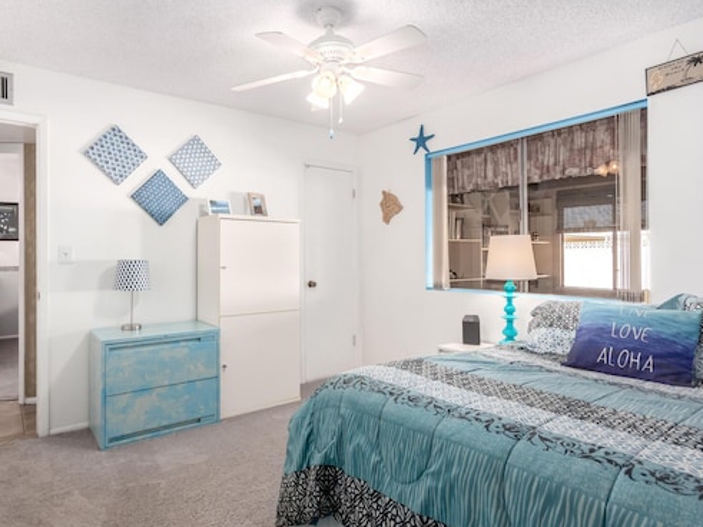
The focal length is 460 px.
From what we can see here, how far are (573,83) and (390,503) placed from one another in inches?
114

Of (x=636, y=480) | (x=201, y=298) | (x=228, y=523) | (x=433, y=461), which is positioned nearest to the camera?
(x=636, y=480)

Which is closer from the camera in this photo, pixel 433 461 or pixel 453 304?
pixel 433 461

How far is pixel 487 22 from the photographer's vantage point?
8.41ft

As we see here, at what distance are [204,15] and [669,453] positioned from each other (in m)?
2.60

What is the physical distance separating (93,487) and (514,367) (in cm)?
219

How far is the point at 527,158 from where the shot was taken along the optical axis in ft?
11.7

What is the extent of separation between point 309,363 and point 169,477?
2.03 m

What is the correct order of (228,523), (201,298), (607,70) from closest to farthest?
(228,523) → (607,70) → (201,298)

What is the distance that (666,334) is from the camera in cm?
216

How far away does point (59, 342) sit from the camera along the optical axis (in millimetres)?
2991

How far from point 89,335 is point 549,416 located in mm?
2945

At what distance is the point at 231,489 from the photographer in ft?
7.67

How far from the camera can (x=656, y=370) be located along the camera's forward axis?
2.08m

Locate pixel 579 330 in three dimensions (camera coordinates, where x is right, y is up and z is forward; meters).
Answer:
(1.10, -0.32, 2.37)

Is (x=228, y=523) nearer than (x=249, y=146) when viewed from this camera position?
Yes

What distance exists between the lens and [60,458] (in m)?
2.61

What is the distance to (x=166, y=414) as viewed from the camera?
9.85ft

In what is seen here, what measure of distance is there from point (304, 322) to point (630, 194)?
273 cm

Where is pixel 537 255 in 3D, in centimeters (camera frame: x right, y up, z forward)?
(136, 6, 356)

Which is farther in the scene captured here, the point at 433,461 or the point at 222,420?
the point at 222,420

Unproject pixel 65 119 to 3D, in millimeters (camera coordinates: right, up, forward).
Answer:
(-1989, 998, 2994)

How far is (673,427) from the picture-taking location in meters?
1.47
